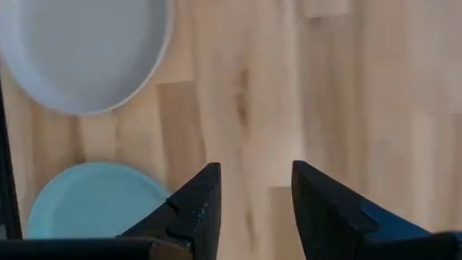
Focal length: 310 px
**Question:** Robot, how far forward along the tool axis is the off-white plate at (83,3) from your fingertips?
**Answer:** 0.225 m.

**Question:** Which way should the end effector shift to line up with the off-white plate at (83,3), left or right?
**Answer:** Left.

